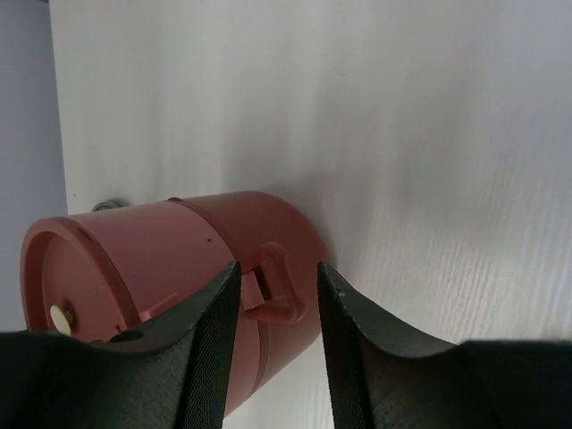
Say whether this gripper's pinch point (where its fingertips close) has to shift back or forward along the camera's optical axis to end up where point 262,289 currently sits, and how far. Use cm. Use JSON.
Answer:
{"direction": "forward", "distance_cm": 4.0}

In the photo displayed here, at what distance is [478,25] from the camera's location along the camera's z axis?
0.620 feet

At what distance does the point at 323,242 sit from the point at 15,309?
61.8cm

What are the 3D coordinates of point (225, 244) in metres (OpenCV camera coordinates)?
(-0.034, 0.015, 0.196)

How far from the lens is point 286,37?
26.3 cm

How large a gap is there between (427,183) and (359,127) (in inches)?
2.35

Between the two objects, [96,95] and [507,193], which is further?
[96,95]

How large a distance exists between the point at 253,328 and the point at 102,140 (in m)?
0.387

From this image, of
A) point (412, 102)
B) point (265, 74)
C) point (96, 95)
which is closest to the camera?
point (412, 102)

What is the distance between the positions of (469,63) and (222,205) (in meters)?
0.167

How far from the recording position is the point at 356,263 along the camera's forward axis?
0.259 m

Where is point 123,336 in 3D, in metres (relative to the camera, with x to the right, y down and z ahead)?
(-0.033, 0.024, 0.070)

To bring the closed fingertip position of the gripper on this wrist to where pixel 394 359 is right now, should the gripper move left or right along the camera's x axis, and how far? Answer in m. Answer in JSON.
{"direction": "right", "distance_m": 0.019}

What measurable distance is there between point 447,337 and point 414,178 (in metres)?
0.106

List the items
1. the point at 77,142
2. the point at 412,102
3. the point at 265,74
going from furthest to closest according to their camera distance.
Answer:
the point at 77,142, the point at 265,74, the point at 412,102

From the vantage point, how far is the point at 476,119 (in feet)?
0.646

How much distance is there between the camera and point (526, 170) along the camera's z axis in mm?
187

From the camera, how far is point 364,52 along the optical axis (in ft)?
0.752

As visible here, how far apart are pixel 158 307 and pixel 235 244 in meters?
0.063

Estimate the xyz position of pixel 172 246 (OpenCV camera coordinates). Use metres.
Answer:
(-0.057, 0.015, 0.177)

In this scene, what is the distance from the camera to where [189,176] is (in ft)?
1.185

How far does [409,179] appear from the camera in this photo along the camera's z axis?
22.5cm

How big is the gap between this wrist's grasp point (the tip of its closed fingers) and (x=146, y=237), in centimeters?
7.1

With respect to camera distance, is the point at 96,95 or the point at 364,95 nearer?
the point at 364,95

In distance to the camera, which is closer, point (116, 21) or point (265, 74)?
point (265, 74)

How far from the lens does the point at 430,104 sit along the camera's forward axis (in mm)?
210

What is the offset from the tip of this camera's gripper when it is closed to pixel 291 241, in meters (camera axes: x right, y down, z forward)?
(0.008, -0.004, 0.089)
